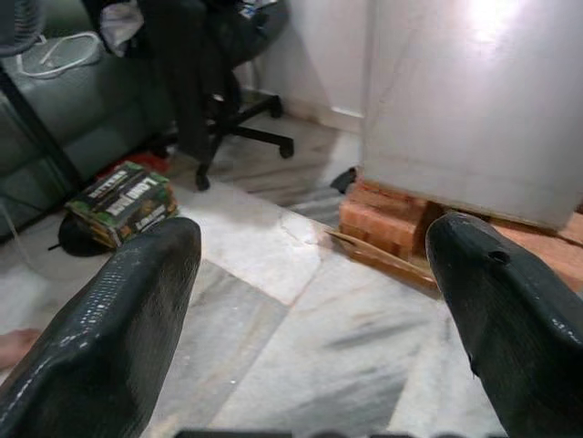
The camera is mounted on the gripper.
The spot at (492, 69) further away than the spot at (35, 58)?
Answer: No.
What depth does the camera see the spot at (96, 285) at? Measure in cm.
Answer: 6 centimetres.
Do you think the spot at (158, 69) or the spot at (199, 387) is closer to the camera?
Answer: The spot at (199, 387).
what depth is the spot at (137, 48) at
Measure in cm.
Answer: 98 centimetres.
From where this photo was taken, how far away is the spot at (288, 215)? Measure in cm.
Answer: 115 centimetres.
How far is it from the spot at (158, 69) over to the spot at (492, 69)? Measure in cm.
Answer: 79 centimetres.
